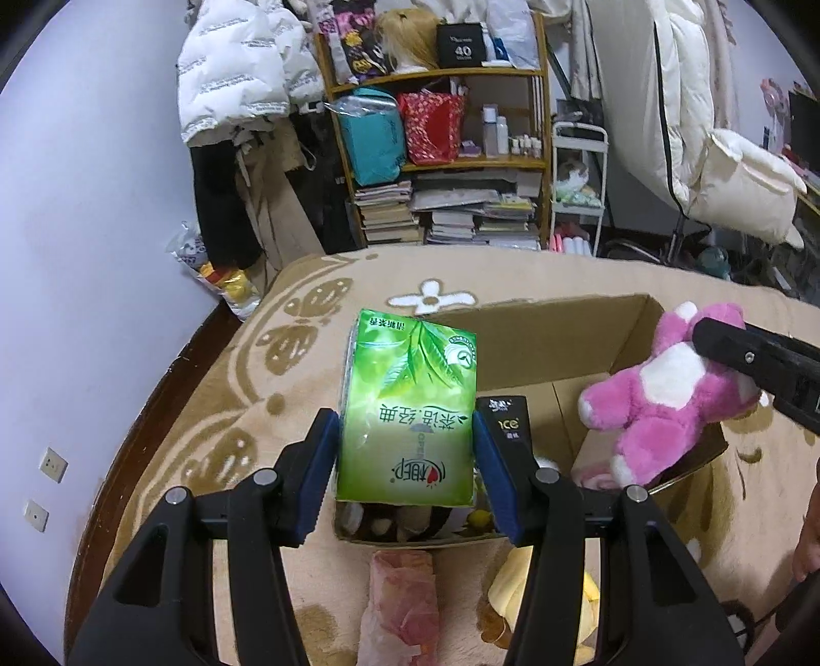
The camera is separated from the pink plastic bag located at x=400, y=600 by 15.9 centimetres.
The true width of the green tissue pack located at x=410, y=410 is 4.8 centimetres.
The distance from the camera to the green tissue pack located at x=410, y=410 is 10.8 centimetres.
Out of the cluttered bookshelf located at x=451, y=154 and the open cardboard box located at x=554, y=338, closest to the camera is the open cardboard box.
